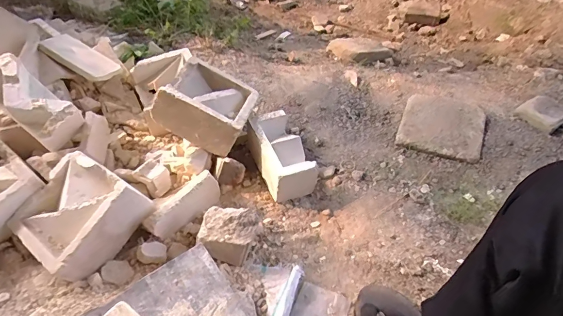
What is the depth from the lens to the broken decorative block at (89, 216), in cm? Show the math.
Opposite edges: (122, 179), (44, 267)
Actual size parallel to the image plane ≈ 24.7 cm
Apparent size = sqrt((122 - 44)^2 + (267 - 179)^2) = 118 px
Focal length ≈ 380 px
Depth = focal length * actual size / apparent size = 380 * 24.7 / 118 = 79.5 cm
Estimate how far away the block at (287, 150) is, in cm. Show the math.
Opposite edges: (252, 113), (294, 198)
Actual size parallel to the image plane ≈ 23.2 cm
Apparent size = sqrt((294 - 252)^2 + (198 - 113)^2) = 95 px
Depth = focal length * actual size / apparent size = 380 * 23.2 / 95 = 92.8 cm
